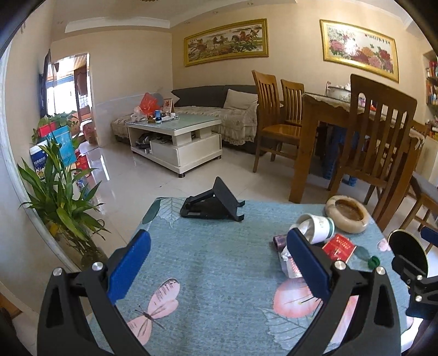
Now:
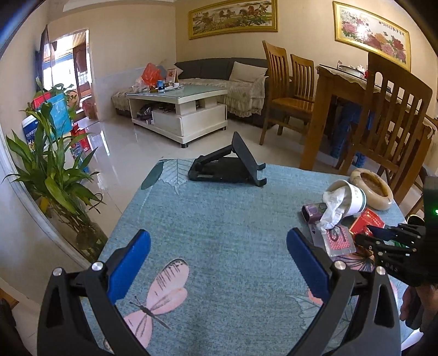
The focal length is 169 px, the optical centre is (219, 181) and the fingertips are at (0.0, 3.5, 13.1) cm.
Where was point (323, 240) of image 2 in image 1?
[286, 264]
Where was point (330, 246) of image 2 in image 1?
[292, 269]
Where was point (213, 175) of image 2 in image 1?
[200, 213]
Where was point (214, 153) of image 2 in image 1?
[201, 195]
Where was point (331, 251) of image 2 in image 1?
[292, 274]
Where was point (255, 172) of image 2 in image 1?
[235, 209]
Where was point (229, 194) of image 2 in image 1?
[212, 229]
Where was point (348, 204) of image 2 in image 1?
[312, 234]
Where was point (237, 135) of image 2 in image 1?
[219, 179]
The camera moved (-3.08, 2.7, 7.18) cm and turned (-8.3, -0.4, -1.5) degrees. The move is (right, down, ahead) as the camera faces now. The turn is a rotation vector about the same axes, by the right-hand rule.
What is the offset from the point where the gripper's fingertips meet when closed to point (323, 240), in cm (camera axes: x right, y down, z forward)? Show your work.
Match in image 1: (286, 264)
Lens distortion: too large to triangulate
Estimated depth ~ 19.2 cm
Right of the camera ~ 14.4 cm
Down from the camera ~ 8.1 cm
From the fingertips = (right, down, depth) - fingertips = (14.4, 8.1, 19.2) - (0.0, 3.5, 13.1) = (14.4, 4.6, 6.1) cm
Between the fingers? no
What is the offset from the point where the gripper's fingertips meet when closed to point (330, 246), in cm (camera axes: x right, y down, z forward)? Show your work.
Match in image 1: (292, 269)
Lens distortion: too large to triangulate
Estimated depth ~ 17.9 cm
Right of the camera ~ 15.0 cm
Down from the camera ~ 8.6 cm
From the fingertips = (right, down, depth) - fingertips = (15.0, 8.6, 17.9) - (0.0, 3.5, 13.1) = (15.0, 5.1, 4.8) cm
Between the fingers? no
